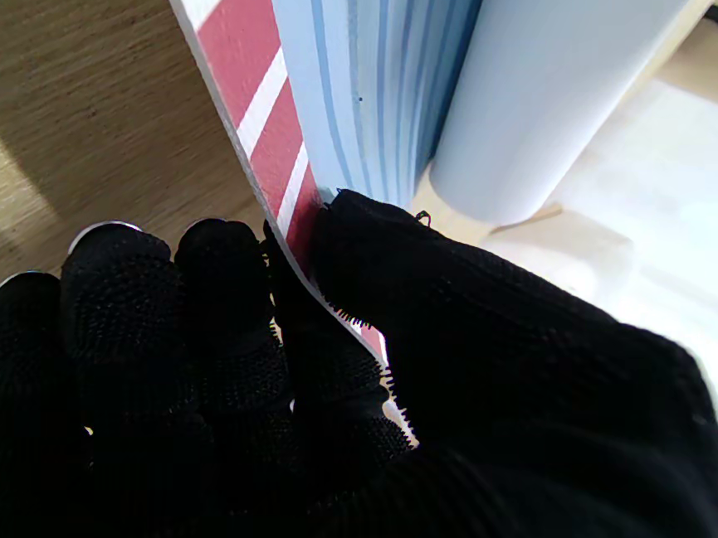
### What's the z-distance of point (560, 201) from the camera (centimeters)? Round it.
69 cm.

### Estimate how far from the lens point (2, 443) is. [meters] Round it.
0.08 m.

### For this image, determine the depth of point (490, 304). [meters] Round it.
0.07 m.

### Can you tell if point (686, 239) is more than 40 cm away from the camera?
Yes.

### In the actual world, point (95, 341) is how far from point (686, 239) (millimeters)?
741 mm.

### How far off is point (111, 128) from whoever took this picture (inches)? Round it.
3 in.

